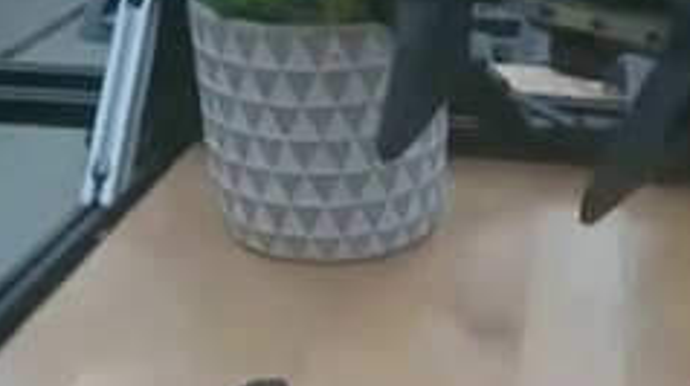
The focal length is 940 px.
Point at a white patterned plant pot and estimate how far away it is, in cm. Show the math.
Position in the image: (323, 204)
Edges: (318, 27), (318, 259)
Size in pixels = 259 − 27 = 232 px
Physical size ≈ 12.1 cm
Depth = focal length × physical size / size in pixels = 940 × 12.1 / 232 = 49.0 cm
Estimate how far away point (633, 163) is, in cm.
29.7
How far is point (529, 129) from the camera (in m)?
0.609
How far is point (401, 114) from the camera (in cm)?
33.0
